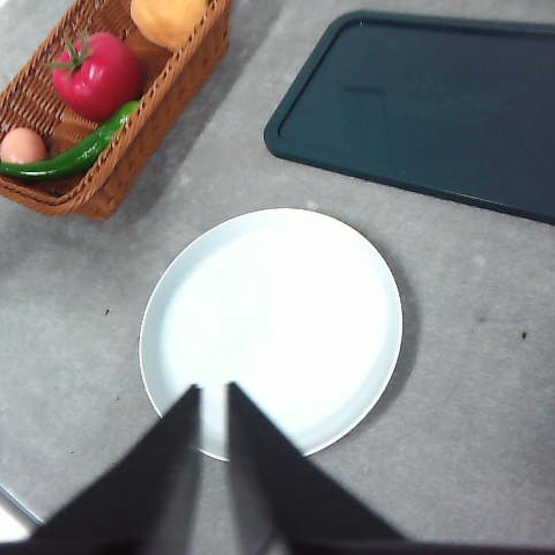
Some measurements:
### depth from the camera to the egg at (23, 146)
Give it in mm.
~540 mm

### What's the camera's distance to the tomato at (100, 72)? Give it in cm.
~49 cm

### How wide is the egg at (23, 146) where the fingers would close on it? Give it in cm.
~5 cm

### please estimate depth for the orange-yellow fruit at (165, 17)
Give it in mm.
~483 mm

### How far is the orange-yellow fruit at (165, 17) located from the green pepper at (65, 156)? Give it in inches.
~6 in

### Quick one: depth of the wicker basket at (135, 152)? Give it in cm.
~47 cm

